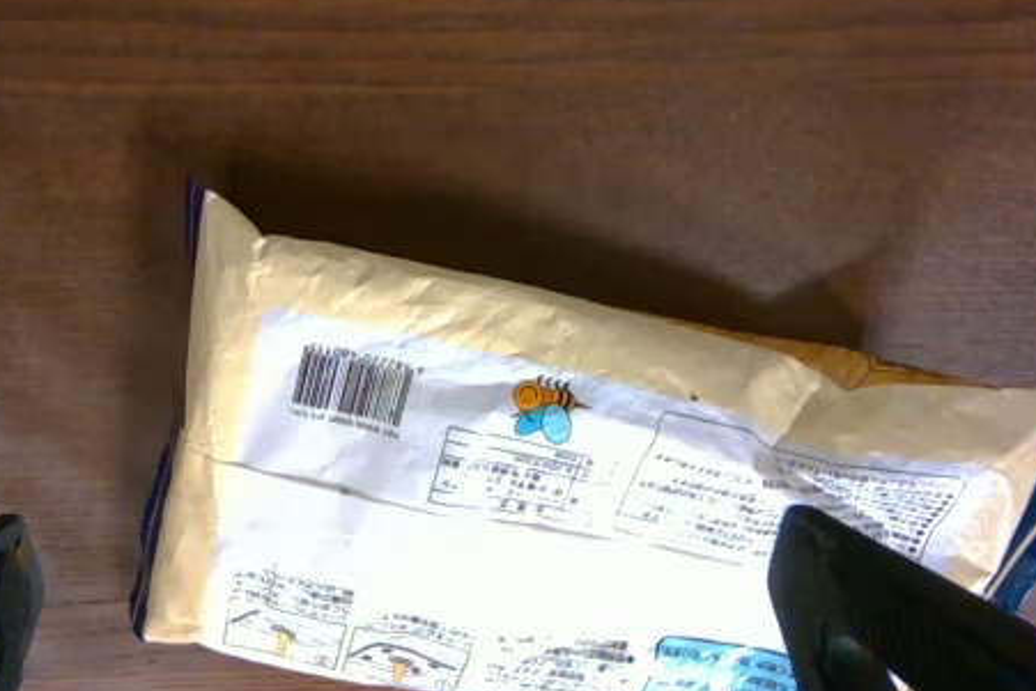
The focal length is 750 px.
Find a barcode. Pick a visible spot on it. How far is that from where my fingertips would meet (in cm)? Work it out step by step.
Where the fingertips would meet: at (404, 552), depth ≈ 9.5 cm
Barcode: at (350, 382), depth ≈ 16.6 cm
Ahead = object depth − fingertip depth = 16.6 − 9.5 = 7.1 cm
Right of the fingertips ≈ -1.3 cm
Down from the fingertips ≈ -1.3 cm
Total distance = √(ahead² + right² + down²) = √(7.1² + (-1.3)² + (-1.3)²) = 7.3 cm
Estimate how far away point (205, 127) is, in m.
0.181
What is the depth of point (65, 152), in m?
0.181
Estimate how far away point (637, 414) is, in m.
0.171
